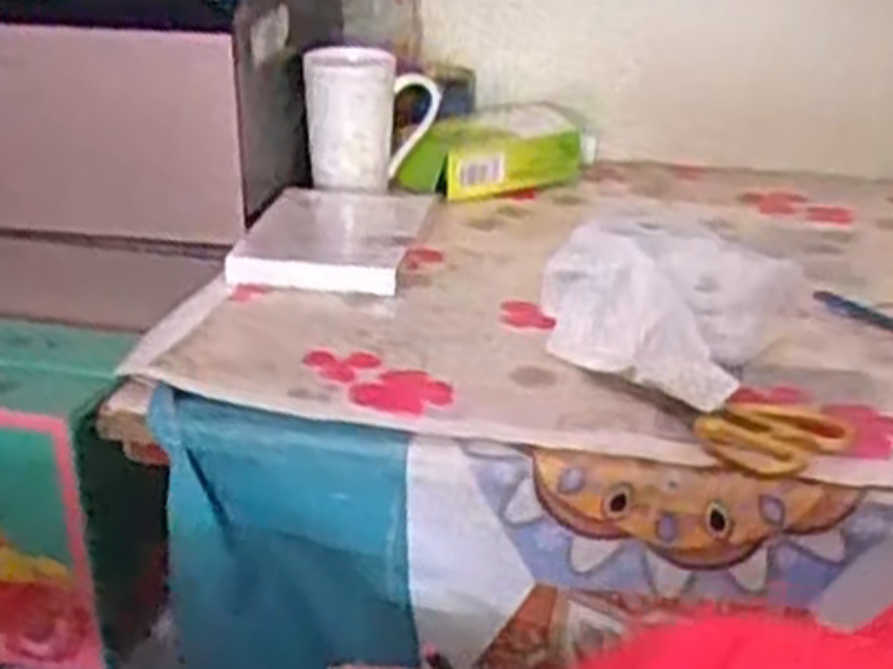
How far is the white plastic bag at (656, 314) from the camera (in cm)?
91.3
